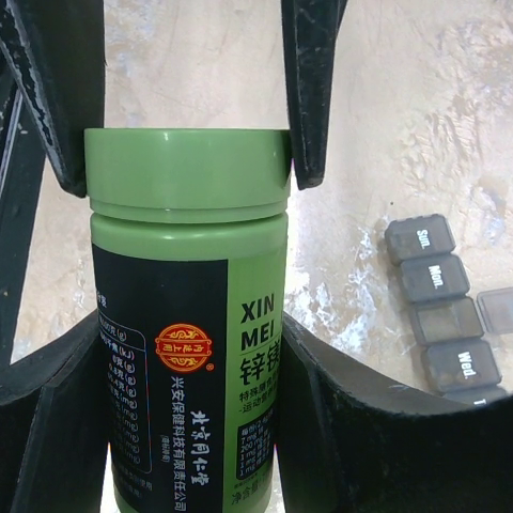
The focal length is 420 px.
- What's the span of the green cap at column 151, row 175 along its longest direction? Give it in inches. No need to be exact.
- About 2 in.
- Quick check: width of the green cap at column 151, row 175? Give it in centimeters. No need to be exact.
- About 2 cm.
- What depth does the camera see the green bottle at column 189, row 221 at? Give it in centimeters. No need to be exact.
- About 8 cm.
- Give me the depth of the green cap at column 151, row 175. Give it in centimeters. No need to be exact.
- About 8 cm.
